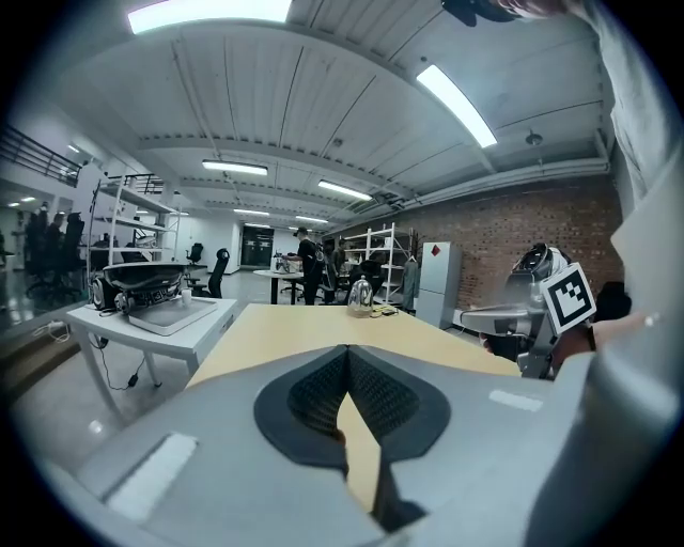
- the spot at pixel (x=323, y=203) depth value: 4.48m
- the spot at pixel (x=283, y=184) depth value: 3.64m
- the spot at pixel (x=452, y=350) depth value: 0.54m
